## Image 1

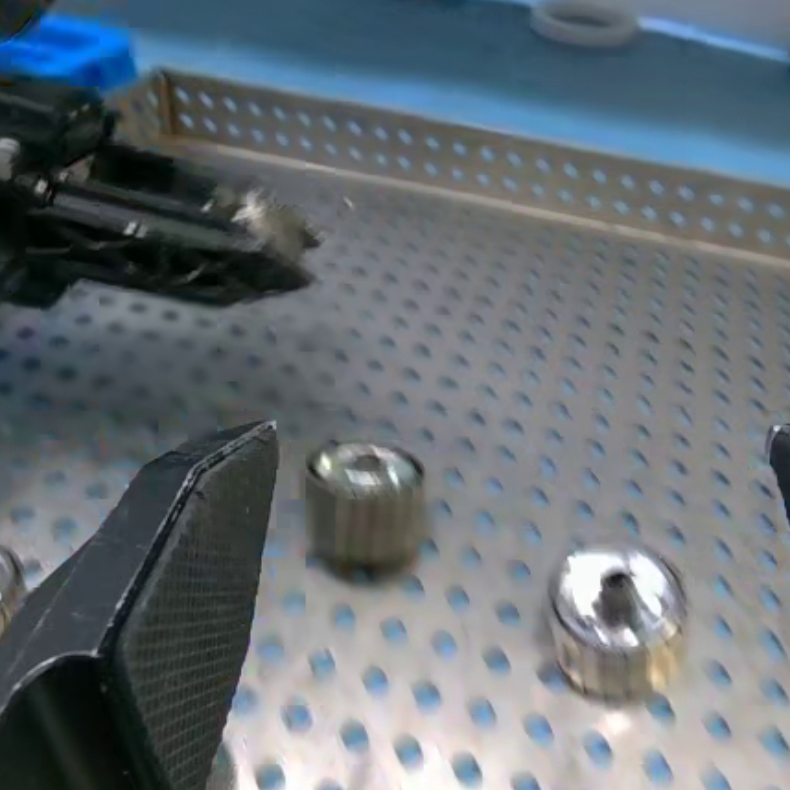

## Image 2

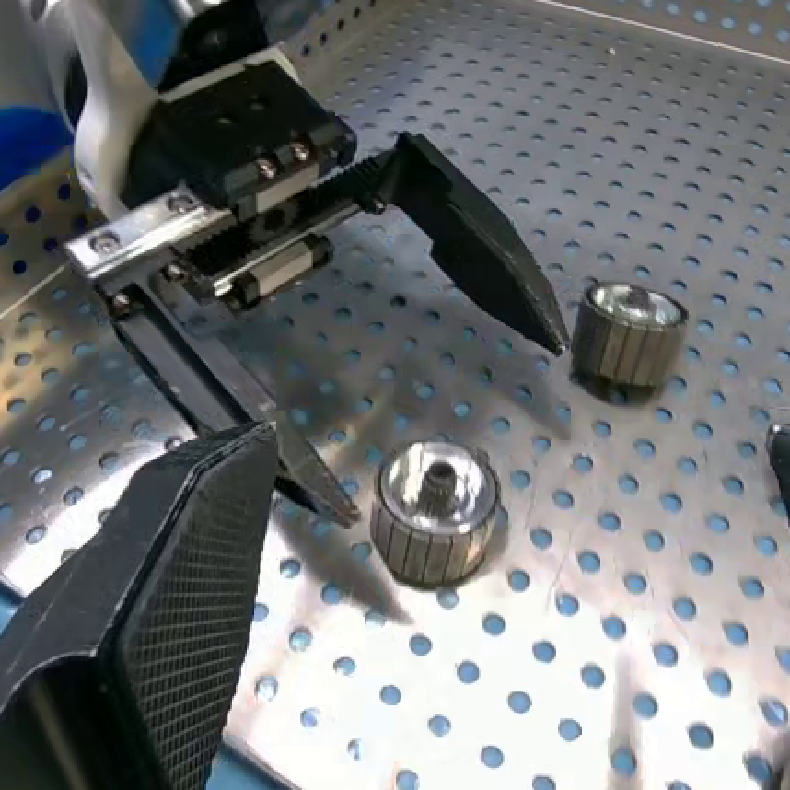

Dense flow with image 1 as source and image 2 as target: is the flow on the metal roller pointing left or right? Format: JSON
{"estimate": "right"}
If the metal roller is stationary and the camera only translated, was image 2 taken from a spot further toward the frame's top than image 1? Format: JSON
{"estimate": "no"}
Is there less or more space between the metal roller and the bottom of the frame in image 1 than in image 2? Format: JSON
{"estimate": "less"}
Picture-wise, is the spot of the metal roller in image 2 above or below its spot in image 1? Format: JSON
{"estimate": "above"}
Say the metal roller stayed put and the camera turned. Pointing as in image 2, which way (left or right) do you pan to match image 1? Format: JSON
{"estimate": "right"}
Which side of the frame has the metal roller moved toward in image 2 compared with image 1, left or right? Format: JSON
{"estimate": "right"}
